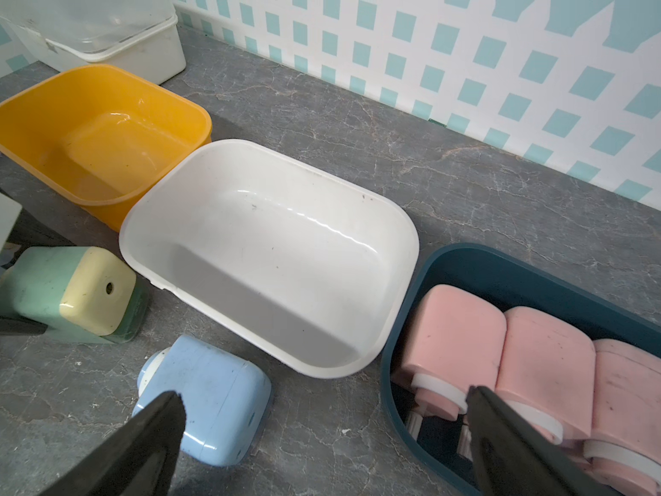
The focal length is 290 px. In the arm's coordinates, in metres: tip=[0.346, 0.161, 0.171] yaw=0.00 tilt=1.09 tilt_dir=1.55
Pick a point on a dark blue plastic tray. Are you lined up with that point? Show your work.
Dark blue plastic tray: at (469, 266)
Going straight down, the gripper lands at: (317, 446)
Gap right in the image ≈ 0.136 m
Gap up in the image ≈ 0.126 m
Image right, in the arm's axes = (cos(yaw), sin(yaw)) = (cos(0.00), sin(0.00)) = (1.000, 0.000)
Image up, in the arm's axes = (-sin(yaw), cos(yaw)) = (0.000, 1.000)
Move = gap right × image right + gap up × image up = 0.136 × (1.000, 0.000) + 0.126 × (0.000, 1.000) = (0.136, 0.126) m
Goal = tip + move = (0.346, 0.161) + (0.136, 0.126) = (0.482, 0.287) m
Distance to move = √(0.136² + 0.126²) = 0.185 m
Lined up (within 0.02 m)? 0.185 ≥ 0.02, so no
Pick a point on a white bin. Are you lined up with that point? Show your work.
White bin: at (278, 247)
Going straight down, the gripper lands at: (317, 446)
Gap right in the image ≈ -0.045 m
Gap up in the image ≈ 0.171 m
Image right, in the arm's axes = (cos(yaw), sin(yaw)) = (cos(0.00), sin(0.00)) = (1.000, 0.000)
Image up, in the arm's axes = (-sin(yaw), cos(yaw)) = (0.000, 1.000)
Move = gap right × image right + gap up × image up = -0.045 × (1.000, 0.000) + 0.171 × (0.000, 1.000) = (-0.045, 0.171) m
Goal = tip + move = (0.346, 0.161) + (-0.045, 0.171) = (0.301, 0.332) m
Distance to move = √((-0.045)² + 0.171²) = 0.177 m
Lined up (within 0.02 m)? 0.177 ≥ 0.02, so no
